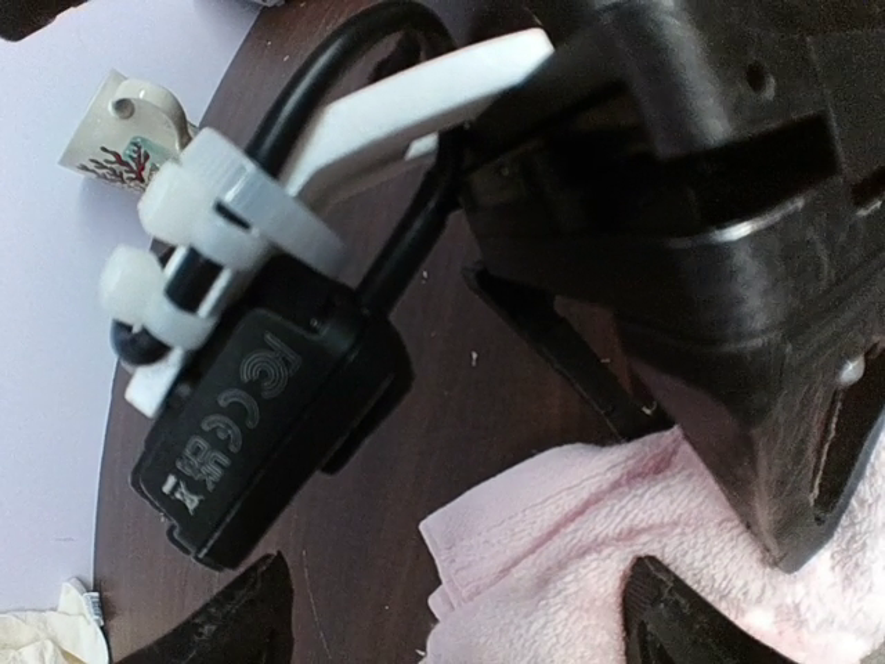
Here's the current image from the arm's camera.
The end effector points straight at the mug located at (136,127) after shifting 25.3 cm left and 12.8 cm up.
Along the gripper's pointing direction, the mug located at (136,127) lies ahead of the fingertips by 25.8 cm.
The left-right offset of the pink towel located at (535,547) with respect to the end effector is 2.2 cm right.
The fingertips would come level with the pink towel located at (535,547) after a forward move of 2.7 cm.
